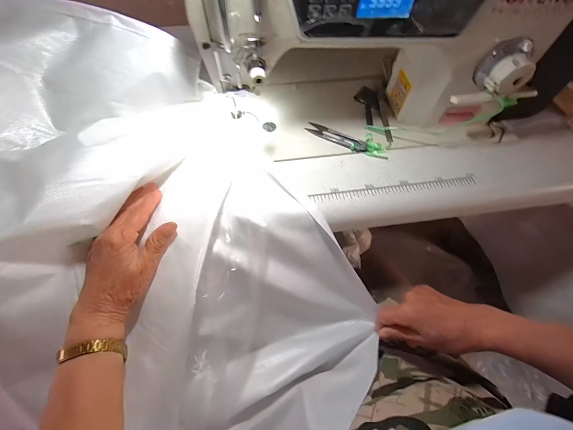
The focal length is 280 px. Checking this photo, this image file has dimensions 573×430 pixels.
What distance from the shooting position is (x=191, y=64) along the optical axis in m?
0.366

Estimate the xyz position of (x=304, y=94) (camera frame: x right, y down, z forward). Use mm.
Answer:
(31, -207, 474)

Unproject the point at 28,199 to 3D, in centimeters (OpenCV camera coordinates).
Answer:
(-24.0, -1.4, 25.7)

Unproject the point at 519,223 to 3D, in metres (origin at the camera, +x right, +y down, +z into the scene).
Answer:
(0.519, 0.018, 0.614)

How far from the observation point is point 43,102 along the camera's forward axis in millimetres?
313

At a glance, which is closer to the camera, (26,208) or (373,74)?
(26,208)

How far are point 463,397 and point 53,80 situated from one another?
23.33 inches

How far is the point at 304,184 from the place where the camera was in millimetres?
376

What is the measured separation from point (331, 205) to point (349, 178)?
0.053 meters

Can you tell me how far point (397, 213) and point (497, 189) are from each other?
150 mm

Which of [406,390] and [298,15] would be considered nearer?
[298,15]

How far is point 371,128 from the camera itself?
1.403 ft

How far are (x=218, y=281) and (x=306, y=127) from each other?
0.870 feet

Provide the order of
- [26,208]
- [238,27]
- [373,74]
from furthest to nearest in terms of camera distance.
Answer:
[373,74] → [238,27] → [26,208]

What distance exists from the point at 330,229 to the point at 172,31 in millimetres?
321

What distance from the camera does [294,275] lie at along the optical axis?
0.380 m

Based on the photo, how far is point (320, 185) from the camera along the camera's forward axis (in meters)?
0.379

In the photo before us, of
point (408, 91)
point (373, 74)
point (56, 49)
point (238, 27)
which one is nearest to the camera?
point (238, 27)

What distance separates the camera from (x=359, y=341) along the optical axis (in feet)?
1.279

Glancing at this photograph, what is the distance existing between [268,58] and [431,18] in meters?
0.179

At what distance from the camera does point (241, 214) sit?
347mm

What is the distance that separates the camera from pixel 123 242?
0.941ft

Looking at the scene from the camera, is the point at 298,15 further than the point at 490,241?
No
